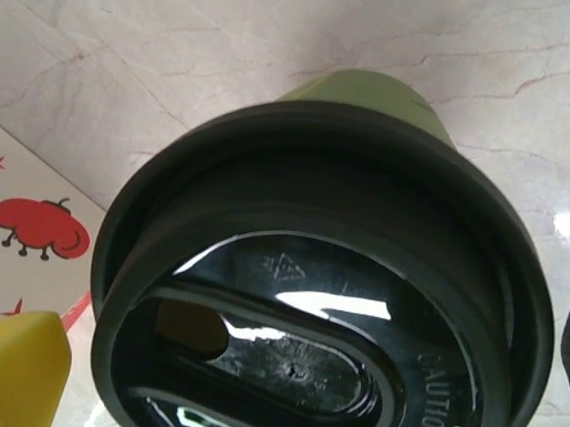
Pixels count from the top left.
Measured at the fingertips, my distance to the black lid is 0.8 inches.
